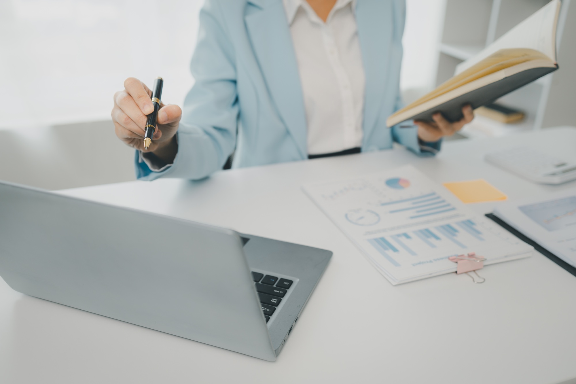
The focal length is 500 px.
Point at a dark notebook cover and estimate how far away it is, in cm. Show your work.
Location: (484, 95)
Edges: (410, 118), (557, 66)
Size in pixels = √((557 − 410)² + (118 − 66)²) = 156 px
Real size ≈ 24.2 cm
Distance = focal length × real size ÷ size in pixels = 500 × 24.2 ÷ 156 = 77.6 cm
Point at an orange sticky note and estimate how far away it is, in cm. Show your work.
Location: (475, 191)
Edges: (444, 185), (505, 195)
Size in pixels = √((505 − 444)² + (195 − 185)²) = 62 px
Real size ≈ 10.1 cm
Distance = focal length × real size ÷ size in pixels = 500 × 10.1 ÷ 62 = 81.5 cm
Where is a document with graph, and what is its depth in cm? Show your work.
Location: (410, 224)
Edges: (306, 193), (527, 255)
Size in pixels = √((527 − 306)² + (255 − 193)²) = 230 px
Real size ≈ 32.4 cm
Distance = focal length × real size ÷ size in pixels = 500 × 32.4 ÷ 230 = 70.4 cm
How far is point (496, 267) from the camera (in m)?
0.634
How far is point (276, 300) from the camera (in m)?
0.568
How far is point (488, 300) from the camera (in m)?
0.585
